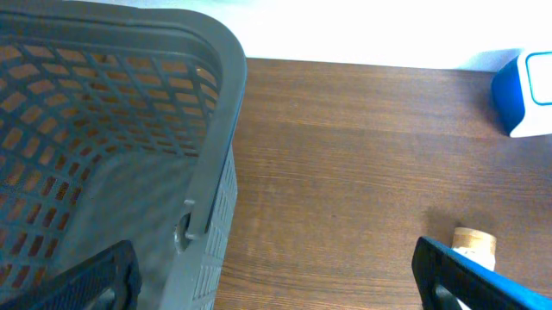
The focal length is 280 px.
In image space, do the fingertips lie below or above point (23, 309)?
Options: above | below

above

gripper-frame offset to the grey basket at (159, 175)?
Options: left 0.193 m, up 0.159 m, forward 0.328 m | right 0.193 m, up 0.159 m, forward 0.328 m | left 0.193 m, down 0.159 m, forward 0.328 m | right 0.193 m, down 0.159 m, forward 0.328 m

left 0.193 m, down 0.159 m, forward 0.328 m

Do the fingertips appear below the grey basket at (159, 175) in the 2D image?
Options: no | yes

yes

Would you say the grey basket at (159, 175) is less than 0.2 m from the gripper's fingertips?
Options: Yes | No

No

